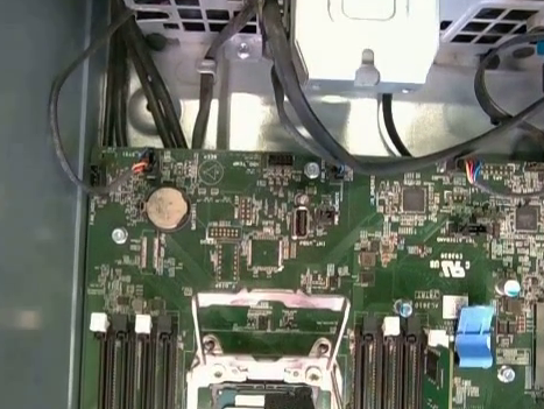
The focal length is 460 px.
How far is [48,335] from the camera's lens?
19.1cm

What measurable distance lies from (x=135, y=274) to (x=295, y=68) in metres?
0.127

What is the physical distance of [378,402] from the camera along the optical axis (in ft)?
0.729

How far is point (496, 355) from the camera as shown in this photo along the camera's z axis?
0.752 ft

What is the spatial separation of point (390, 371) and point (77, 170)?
7.04 inches

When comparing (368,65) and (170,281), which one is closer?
(368,65)

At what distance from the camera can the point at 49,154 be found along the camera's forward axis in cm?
19.0

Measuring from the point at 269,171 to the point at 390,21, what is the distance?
0.098 m

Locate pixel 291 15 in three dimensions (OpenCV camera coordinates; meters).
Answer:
(0.007, -0.064, 0.158)

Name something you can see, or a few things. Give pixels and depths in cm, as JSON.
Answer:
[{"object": "cpu cover", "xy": [272, 301], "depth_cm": 22.7}, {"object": "blue connector", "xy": [474, 333], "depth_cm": 22.6}]

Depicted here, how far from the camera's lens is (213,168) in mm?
232

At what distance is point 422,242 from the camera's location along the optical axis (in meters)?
0.233

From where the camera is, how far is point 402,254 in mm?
232

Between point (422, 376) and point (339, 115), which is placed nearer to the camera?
point (422, 376)

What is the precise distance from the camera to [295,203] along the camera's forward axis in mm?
231

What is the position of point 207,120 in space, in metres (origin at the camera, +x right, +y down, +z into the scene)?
(-0.034, -0.045, 0.248)

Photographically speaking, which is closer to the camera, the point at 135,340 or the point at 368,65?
the point at 368,65

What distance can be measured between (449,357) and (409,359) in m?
0.028
